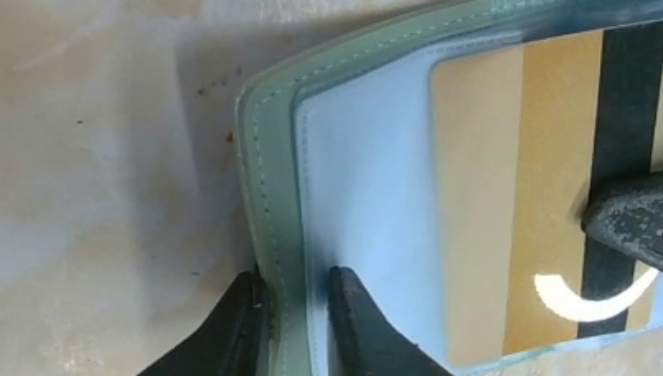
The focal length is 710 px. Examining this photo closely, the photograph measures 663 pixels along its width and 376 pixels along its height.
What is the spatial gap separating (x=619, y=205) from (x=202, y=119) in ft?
0.305

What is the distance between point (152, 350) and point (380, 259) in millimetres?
52

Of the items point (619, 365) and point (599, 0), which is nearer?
point (599, 0)

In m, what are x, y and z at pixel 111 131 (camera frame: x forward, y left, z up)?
(0.123, 0.039, 0.010)

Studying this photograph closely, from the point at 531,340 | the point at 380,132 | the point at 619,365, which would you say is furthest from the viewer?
the point at 619,365

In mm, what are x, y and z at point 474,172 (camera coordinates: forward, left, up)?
(154, -30, 3)

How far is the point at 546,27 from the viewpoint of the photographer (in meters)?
0.144

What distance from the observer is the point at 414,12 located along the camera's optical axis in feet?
0.448

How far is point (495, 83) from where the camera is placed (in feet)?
0.474

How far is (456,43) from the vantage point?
13.9 centimetres

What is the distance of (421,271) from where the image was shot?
163 millimetres

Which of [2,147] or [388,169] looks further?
[388,169]

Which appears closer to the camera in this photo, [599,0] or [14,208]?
[14,208]

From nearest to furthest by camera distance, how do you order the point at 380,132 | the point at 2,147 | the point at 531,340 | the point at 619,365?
the point at 2,147, the point at 380,132, the point at 531,340, the point at 619,365

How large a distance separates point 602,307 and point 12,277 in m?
0.140

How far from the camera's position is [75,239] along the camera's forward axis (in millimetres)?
130

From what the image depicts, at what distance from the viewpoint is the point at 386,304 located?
16.2cm

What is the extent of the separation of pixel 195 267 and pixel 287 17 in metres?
0.054

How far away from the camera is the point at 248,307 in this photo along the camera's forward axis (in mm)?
119

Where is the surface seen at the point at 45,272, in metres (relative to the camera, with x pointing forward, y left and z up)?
(0.131, 0.054, -0.016)

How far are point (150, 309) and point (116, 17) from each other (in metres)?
0.060

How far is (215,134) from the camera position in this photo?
0.132 m

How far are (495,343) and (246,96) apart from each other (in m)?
0.096
